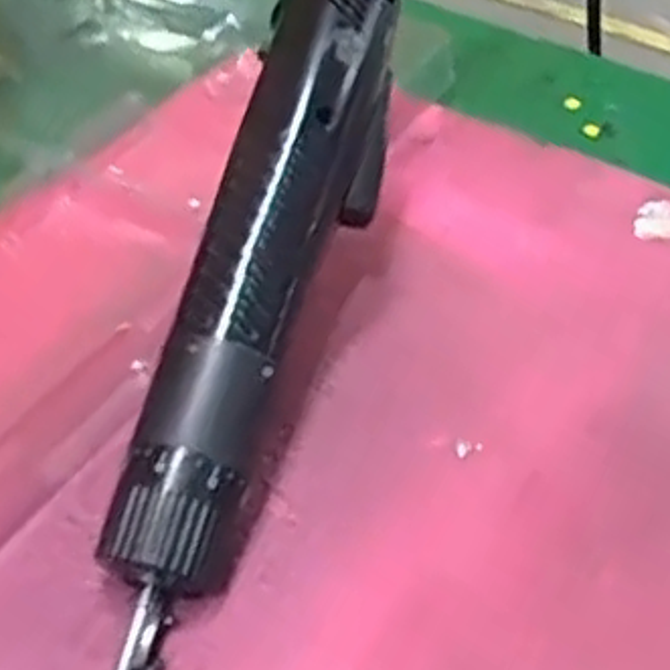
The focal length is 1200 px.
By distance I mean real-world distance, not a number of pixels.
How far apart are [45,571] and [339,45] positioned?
17.3 centimetres

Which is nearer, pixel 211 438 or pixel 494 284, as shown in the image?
pixel 211 438

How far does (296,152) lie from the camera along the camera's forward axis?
34.1 centimetres

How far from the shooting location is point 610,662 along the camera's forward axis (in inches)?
11.86

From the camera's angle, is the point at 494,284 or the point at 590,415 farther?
the point at 494,284

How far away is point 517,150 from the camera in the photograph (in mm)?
462

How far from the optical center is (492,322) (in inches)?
15.38

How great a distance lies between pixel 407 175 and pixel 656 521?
0.173 meters

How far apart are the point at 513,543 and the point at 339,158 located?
12.1 centimetres

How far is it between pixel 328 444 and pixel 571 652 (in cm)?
9.3

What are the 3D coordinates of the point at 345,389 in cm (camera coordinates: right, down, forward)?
(0.3, 1.7, 36.7)

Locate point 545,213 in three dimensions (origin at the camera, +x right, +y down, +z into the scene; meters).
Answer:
(0.077, -0.044, 0.434)

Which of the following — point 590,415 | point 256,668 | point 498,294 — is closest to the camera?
point 256,668

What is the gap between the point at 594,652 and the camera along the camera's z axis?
0.998 feet

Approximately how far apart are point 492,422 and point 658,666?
0.288 feet

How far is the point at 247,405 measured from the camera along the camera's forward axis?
322mm

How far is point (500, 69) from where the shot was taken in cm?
51.6

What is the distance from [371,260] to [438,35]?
130mm

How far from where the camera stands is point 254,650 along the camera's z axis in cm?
30.8

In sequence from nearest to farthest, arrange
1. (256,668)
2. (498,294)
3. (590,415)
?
(256,668) → (590,415) → (498,294)

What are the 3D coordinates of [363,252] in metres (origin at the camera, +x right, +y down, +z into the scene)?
(0.010, -0.028, 0.409)

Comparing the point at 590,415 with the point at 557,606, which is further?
the point at 590,415

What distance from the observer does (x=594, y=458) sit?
0.347m
